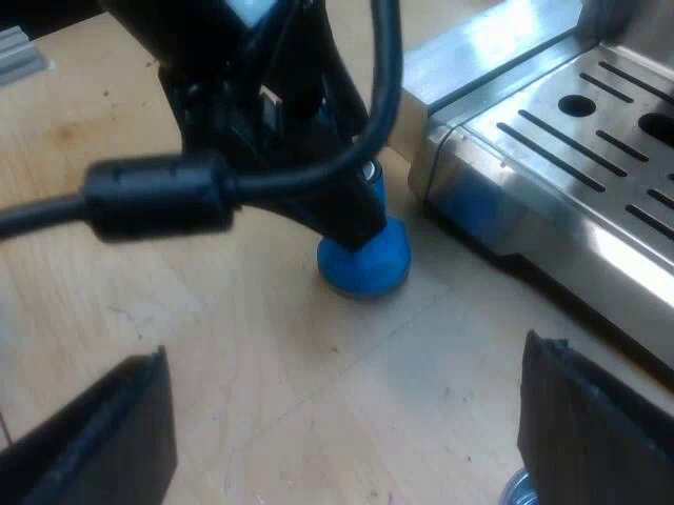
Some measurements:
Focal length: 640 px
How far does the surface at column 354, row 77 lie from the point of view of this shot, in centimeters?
approximately 46.9 centimeters

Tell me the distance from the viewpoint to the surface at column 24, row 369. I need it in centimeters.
approximately 32.6 centimeters

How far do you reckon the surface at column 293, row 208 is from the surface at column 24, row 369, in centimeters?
approximately 17.6 centimeters

